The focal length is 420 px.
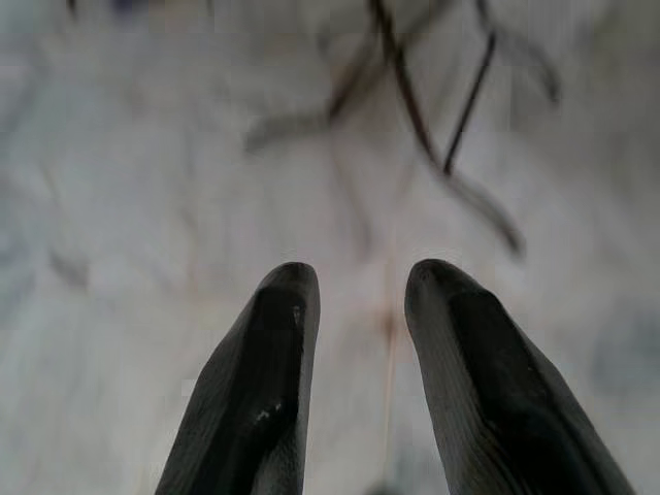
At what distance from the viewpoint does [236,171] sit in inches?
37.07

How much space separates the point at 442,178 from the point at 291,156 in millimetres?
347

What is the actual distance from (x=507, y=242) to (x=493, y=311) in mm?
860

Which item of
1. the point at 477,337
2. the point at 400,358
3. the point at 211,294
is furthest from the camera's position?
the point at 211,294

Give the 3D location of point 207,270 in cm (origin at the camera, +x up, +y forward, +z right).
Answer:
(-5.0, 84.8, -25.3)

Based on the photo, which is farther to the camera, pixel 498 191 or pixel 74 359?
pixel 498 191

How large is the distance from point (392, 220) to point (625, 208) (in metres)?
0.510

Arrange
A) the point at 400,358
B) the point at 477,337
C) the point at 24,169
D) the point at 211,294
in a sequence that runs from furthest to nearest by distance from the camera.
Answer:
the point at 24,169
the point at 211,294
the point at 400,358
the point at 477,337

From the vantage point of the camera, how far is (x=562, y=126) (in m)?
1.000

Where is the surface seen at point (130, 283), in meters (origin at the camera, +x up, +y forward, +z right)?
(-0.075, 0.845, -0.411)

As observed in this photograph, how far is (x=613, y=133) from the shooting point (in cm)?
99.0

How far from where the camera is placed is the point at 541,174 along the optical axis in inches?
36.71

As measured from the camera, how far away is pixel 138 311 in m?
0.828

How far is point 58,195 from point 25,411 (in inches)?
17.67

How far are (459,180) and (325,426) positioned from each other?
0.583 m

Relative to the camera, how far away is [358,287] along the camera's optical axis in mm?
822

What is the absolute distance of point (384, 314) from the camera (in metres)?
0.797

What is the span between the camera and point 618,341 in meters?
0.806

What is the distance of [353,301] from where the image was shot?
2.656 ft

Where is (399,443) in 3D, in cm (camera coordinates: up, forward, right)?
(-32.7, 68.4, 11.1)

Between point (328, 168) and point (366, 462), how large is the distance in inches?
23.49

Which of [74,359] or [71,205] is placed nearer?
[74,359]

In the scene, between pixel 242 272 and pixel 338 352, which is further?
pixel 242 272
